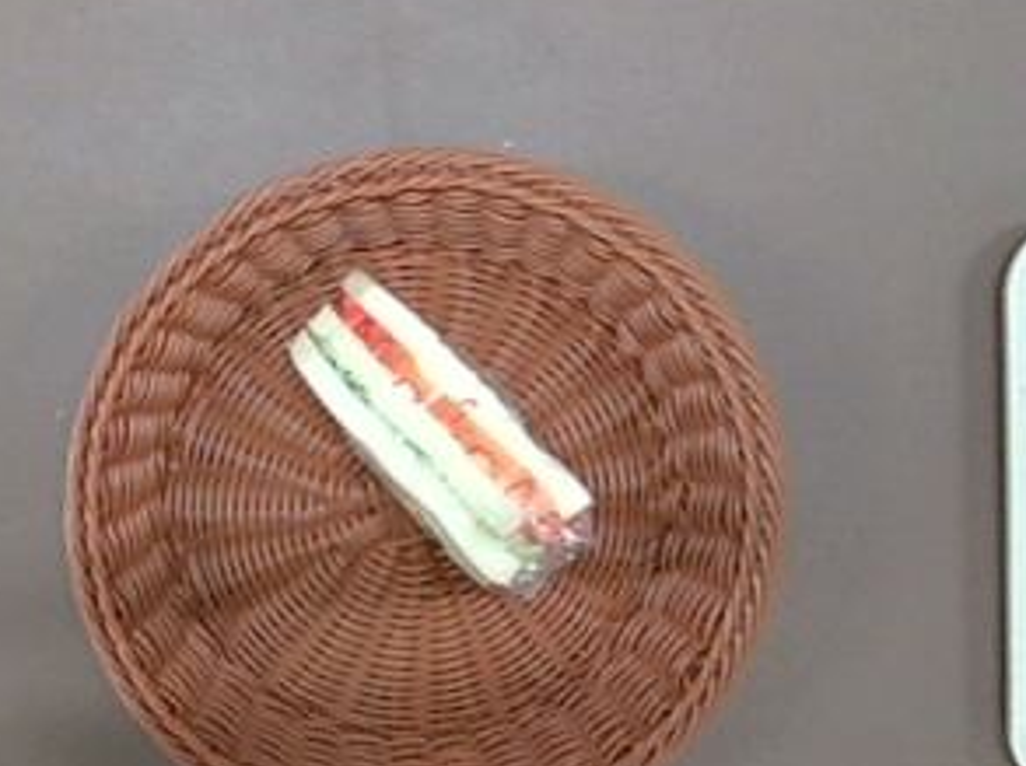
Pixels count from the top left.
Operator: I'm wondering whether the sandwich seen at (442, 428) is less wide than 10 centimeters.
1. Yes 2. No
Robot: 1.
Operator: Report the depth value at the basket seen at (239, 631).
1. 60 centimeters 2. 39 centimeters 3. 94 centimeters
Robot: 1.
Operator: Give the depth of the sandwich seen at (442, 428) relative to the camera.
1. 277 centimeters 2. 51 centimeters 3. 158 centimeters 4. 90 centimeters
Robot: 2.
